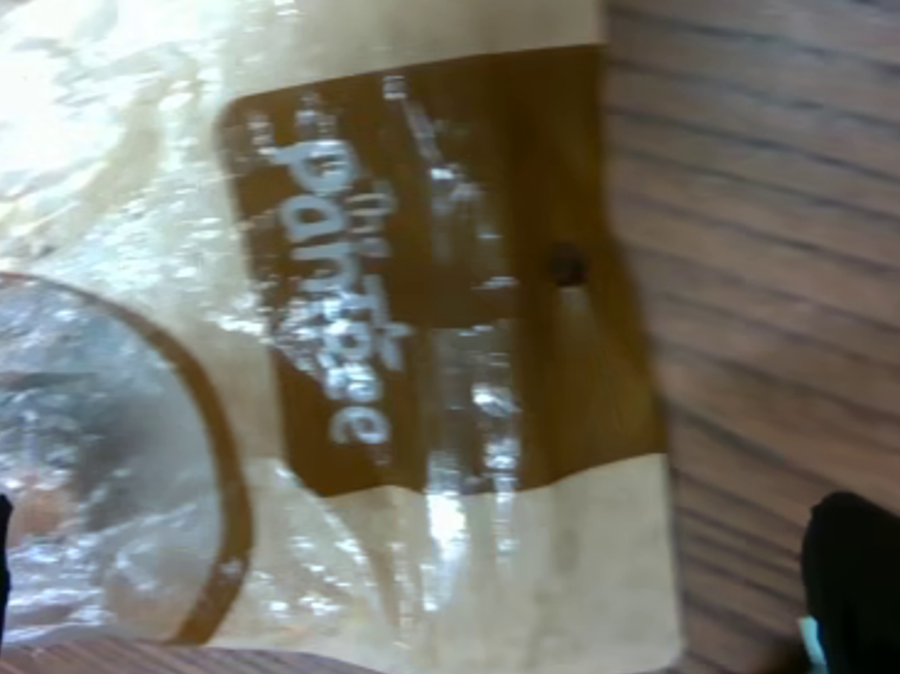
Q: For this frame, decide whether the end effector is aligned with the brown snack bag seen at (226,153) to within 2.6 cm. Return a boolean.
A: false
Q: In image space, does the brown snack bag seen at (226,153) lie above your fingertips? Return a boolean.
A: True.
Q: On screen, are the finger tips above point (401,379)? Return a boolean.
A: False.
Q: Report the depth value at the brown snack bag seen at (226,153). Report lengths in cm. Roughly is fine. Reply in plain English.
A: 13 cm or so.
